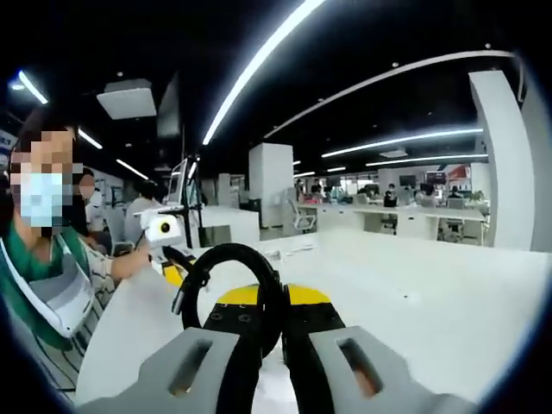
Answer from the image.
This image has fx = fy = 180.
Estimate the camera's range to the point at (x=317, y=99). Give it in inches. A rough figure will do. 113 inches from the camera.
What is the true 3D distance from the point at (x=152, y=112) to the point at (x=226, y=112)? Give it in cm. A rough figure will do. roughly 141 centimeters
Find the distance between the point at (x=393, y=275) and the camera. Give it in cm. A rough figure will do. 42 centimeters from the camera.
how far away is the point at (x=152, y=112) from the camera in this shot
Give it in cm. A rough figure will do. Estimated at 233 centimeters.
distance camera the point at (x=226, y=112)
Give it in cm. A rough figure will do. Estimated at 302 centimeters.
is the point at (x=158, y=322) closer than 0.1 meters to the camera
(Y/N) N
